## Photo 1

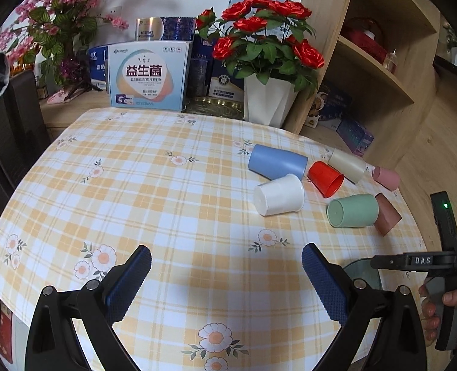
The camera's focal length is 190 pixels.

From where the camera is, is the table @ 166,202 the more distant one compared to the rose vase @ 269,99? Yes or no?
no
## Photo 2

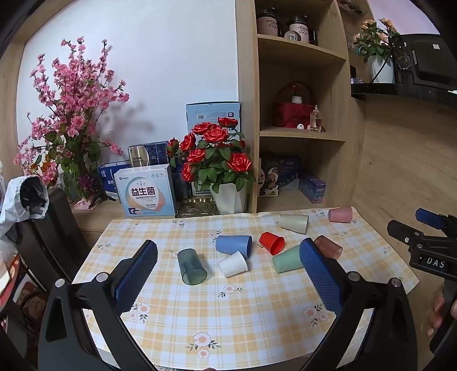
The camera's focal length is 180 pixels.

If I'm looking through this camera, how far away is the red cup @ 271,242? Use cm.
~52.1cm
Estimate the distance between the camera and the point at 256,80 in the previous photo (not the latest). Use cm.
~43.3cm
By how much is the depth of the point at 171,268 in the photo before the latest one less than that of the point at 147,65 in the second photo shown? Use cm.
53.0cm
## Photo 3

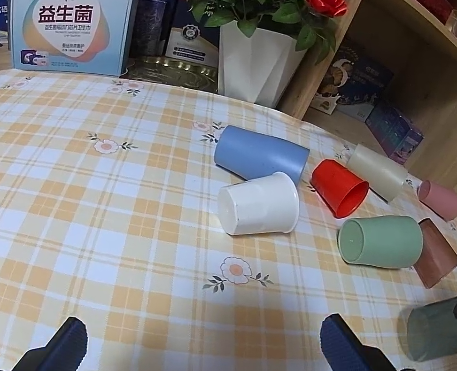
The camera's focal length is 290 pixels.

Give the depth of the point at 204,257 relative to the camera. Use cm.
~27.0cm
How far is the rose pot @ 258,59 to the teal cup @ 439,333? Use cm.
~48.5cm
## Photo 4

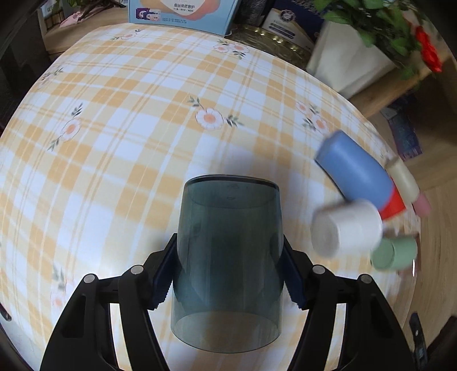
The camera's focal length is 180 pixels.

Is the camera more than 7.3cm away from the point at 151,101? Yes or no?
yes
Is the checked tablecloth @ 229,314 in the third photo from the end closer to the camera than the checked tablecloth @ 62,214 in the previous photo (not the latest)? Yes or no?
no
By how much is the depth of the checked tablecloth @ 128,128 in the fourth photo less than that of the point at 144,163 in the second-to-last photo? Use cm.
18.6cm
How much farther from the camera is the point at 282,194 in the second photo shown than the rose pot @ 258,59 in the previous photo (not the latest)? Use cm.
50.3cm
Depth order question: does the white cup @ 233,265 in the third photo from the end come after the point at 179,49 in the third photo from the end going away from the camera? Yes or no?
no
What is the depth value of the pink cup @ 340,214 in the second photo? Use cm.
~65.4cm
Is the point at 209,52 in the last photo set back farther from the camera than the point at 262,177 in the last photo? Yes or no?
yes
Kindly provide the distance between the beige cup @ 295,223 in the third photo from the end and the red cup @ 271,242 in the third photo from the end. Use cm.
~15.5cm
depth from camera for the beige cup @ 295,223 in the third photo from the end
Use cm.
~61.6cm
